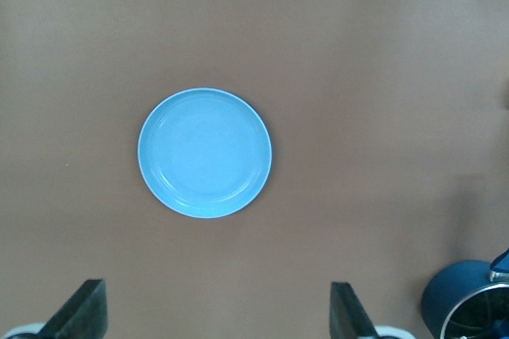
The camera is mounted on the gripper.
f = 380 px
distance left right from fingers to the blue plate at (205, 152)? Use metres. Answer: left by 0.048 m
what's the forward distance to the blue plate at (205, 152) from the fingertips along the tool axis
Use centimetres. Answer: 42.4 cm
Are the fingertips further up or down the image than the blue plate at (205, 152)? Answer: down
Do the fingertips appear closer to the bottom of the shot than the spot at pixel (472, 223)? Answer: yes
